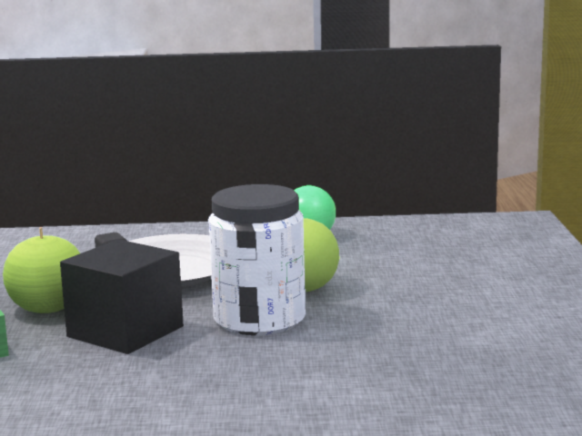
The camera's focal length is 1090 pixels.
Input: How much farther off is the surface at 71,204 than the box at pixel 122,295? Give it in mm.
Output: 720
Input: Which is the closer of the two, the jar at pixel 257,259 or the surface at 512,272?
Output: jar at pixel 257,259
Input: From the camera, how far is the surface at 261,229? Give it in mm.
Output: 905
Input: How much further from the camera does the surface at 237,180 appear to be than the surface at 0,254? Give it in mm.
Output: 439
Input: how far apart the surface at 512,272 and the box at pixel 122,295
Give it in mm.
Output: 402
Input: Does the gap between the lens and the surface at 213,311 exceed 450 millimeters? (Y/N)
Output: Y
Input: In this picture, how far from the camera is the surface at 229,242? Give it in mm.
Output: 913
